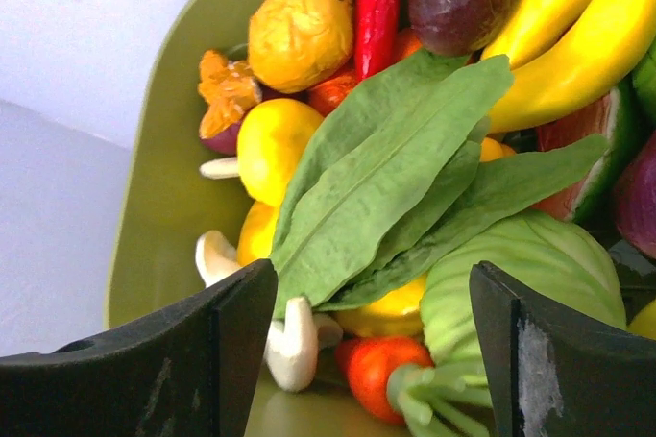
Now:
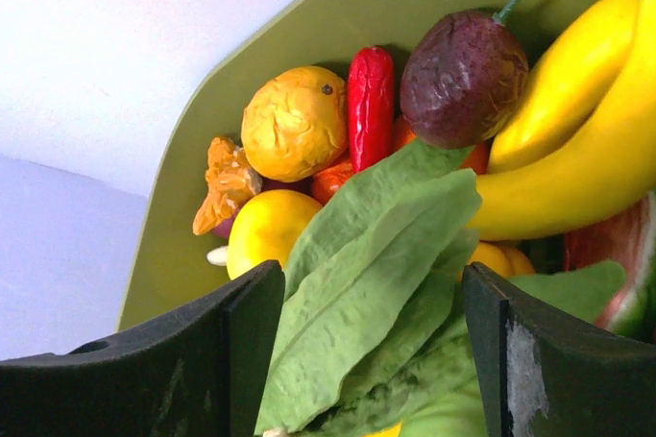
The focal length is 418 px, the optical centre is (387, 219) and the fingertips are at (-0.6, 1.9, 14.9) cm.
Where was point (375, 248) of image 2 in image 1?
[410, 129]
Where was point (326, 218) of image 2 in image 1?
[338, 118]
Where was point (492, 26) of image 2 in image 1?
out of view
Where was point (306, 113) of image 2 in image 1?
[324, 15]
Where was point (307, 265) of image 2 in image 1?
[320, 162]
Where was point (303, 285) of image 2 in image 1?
[325, 175]
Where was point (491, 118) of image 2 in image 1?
[488, 23]
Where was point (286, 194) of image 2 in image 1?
[291, 103]
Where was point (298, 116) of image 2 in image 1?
[315, 18]
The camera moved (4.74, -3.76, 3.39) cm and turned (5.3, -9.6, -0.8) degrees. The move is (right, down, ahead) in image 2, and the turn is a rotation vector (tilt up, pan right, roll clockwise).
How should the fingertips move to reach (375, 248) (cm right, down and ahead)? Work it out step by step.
Same point in image 1: (410, 129)
Lens distortion: small
Without the rotation = (410, 129) rotated by (-5.3, 9.6, 0.8) degrees = (482, 168)
Shift in x = 482 - 375 = 107 px
Pixels from centre = 482 - 387 = 95 px
Depth = (focal length · move right - pixels from centre · move ahead) / shift = (418 · 4.74 - 95 · 3.39) / 107 = (1981.32 - 322.05) / 107 = 1659.27 / 107 = 15.5 cm
Right of the camera = (x - centre x) · depth / focal length = (375 - 387) · 15.5 / 418 = -0.4 cm
Down from the camera = (y - centre y) · depth / focal length = (248 - 219) · 15.5 / 418 = 1.1 cm
From the fingertips = (right, down, depth) - fingertips = (-0.4, 1.1, 15.5) - (-0.6, 1.9, 14.9) = (0.2, -0.8, 0.6) cm
Between the fingers? maybe
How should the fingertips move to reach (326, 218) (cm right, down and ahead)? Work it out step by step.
Same point in image 1: (338, 118)
Lens distortion: small
Without the rotation = (338, 118) rotated by (-5.3, 9.6, 0.8) degrees = (410, 158)
Shift in x = 410 - 326 = 84 px
Pixels from centre = 410 - 387 = 23 px
Depth = (focal length · move right - pixels from centre · move ahead) / shift = (418 · 4.74 - 23 · 3.39) / 84 = (1981.32 - 77.97) / 84 = 1903.35 / 84 = 22.7 cm
Right of the camera = (x - centre x) · depth / focal length = (326 - 387) · 22.7 / 418 = -3.3 cm
Down from the camera = (y - centre y) · depth / focal length = (218 - 219) · 22.7 / 418 = -0.1 cm
From the fingertips = (right, down, depth) - fingertips = (-3.3, -0.1, 22.7) - (-0.6, 1.9, 14.9) = (-2.7, -2.0, 7.8) cm
Between the fingers? no
